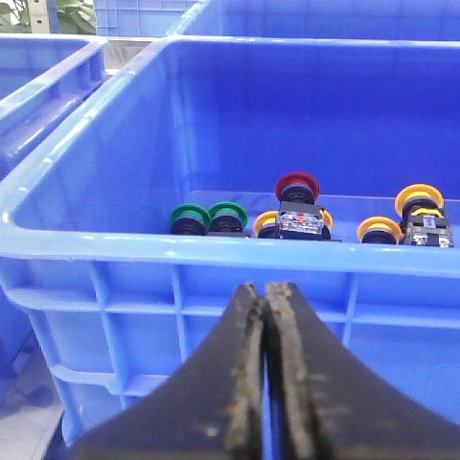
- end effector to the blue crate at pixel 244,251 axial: 5.3 cm
